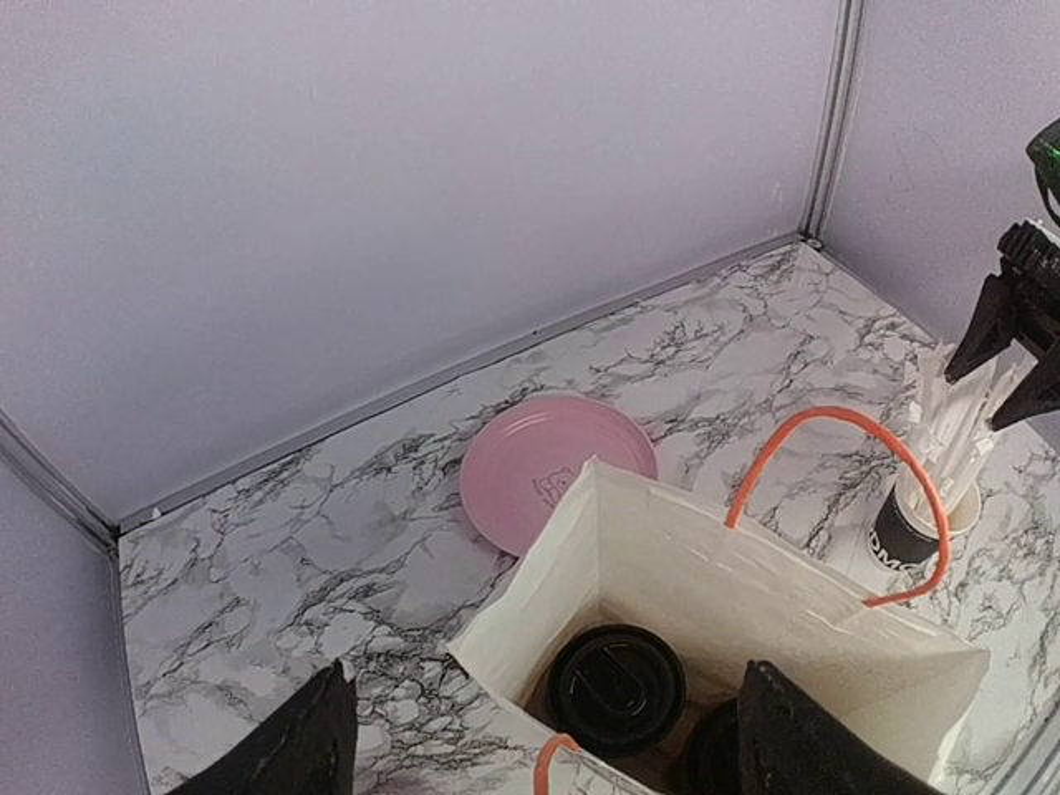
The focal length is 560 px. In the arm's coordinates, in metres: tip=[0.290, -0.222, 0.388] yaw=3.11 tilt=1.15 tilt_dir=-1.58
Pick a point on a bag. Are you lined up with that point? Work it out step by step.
Bag: pixel (631, 550)
Where the gripper would land, going straight down: (573, 787)
Gap right in the picture ≈ 0.038 m
Gap up in the picture ≈ 0.119 m
Picture right, in the arm's axes = (cos(yaw), sin(yaw)) = (cos(3.11), sin(3.11)) = (-1.000, 0.032)
Picture up, in the arm's axes = (-sin(yaw), cos(yaw)) = (-0.032, -1.000)
Move = gap right · picture right + gap up · picture up = 0.038 · (-1.000, 0.032) + 0.119 · (-0.032, -1.000) = (-0.042, -0.118) m
Goal = tip + move = (0.290, -0.222) + (-0.042, -0.118) = (0.248, -0.340) m
Length of the move = √((-0.042)² + (-0.118)²) = 0.125 m
Lined up (within 0.02 m)? 0.125 ≥ 0.02, so no
